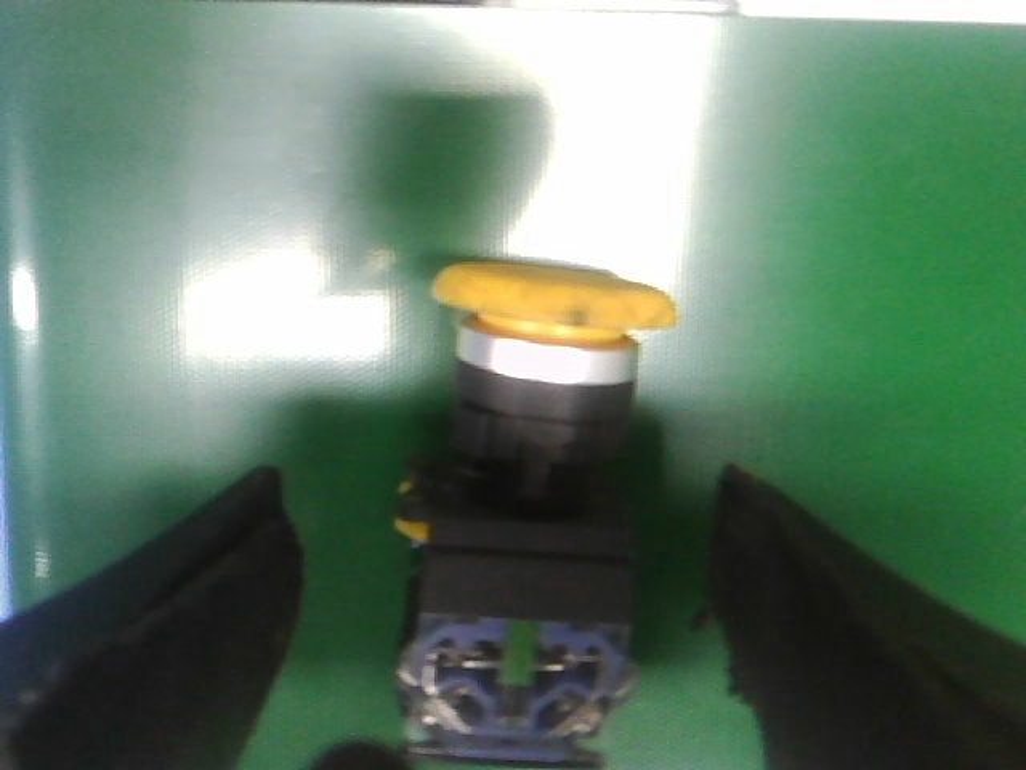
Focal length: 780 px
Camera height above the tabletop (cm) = 14
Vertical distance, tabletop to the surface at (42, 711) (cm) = 8
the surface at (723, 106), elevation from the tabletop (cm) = 0
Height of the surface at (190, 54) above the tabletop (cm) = 0
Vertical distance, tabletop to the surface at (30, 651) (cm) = 8
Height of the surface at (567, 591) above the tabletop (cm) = 4
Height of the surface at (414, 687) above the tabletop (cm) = 4
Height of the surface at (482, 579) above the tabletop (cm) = 4
